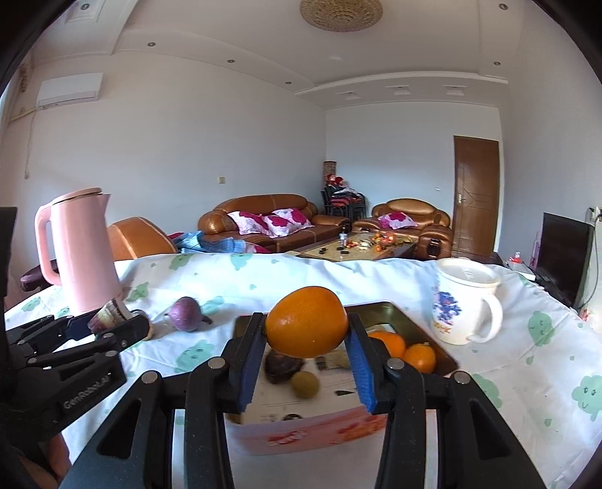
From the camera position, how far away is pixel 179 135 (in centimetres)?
218.1

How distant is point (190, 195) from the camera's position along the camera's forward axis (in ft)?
8.187

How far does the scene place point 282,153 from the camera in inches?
140.75

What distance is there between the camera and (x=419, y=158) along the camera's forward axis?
3541mm

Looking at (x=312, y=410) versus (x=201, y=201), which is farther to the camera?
(x=201, y=201)

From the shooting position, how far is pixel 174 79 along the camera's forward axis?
1855mm

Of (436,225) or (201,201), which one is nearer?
(201,201)

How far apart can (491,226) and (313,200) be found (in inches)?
136.37

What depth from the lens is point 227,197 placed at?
292.9cm

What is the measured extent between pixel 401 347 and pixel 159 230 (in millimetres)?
1475

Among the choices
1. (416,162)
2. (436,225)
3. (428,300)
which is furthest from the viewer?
(416,162)

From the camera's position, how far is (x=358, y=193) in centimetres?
421.5

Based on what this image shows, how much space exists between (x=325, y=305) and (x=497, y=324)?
0.242m

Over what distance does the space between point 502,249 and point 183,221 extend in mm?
4832

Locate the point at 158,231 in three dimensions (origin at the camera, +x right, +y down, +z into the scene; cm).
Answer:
(-90.2, -17.3, 123.1)

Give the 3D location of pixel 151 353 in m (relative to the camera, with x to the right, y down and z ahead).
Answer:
(-0.196, 0.121, 0.234)

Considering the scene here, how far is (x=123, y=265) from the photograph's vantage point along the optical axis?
431 mm

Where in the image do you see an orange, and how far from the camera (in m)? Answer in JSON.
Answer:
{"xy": [306, 320], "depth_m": 0.097}
